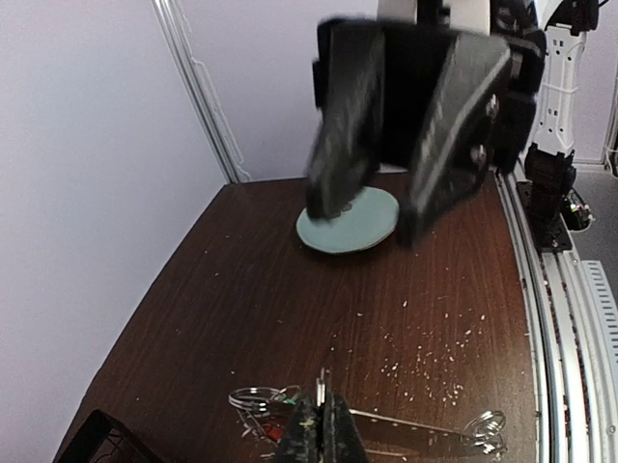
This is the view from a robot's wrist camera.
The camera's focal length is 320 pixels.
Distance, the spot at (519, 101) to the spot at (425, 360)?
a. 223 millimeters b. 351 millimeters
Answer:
b. 351 millimeters
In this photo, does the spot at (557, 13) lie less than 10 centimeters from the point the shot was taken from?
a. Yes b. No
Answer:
b. No
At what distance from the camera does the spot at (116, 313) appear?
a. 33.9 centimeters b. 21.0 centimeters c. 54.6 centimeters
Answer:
c. 54.6 centimeters
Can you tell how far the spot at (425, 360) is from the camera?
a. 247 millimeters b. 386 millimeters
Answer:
b. 386 millimeters
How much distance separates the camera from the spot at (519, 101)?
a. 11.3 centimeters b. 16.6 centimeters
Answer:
a. 11.3 centimeters
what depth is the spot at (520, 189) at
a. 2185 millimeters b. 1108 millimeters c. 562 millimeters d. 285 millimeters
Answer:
c. 562 millimeters
